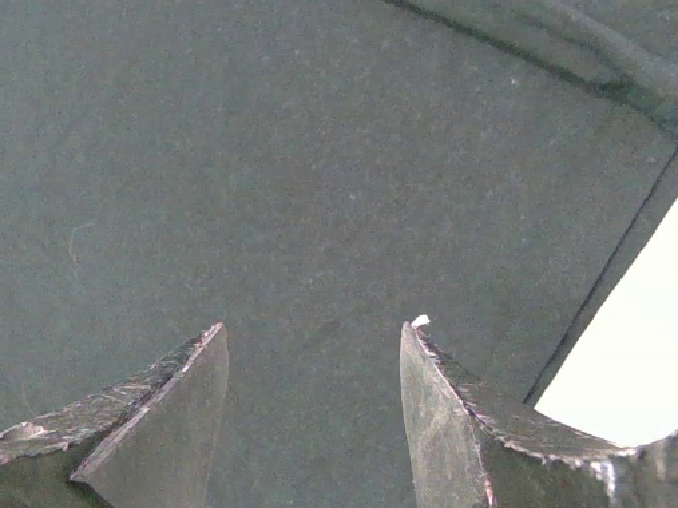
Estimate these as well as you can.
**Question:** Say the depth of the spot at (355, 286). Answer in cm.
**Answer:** Roughly 26.3 centimeters.

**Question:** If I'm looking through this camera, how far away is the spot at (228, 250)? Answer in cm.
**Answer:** 28.6 centimeters, roughly.

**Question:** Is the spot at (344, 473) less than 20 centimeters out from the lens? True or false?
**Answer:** false

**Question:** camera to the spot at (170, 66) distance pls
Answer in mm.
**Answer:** I'd estimate 310 millimeters.

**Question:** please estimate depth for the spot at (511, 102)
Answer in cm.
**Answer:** Maybe 24.9 centimeters.

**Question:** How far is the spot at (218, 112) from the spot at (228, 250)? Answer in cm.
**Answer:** approx 7.8 centimeters

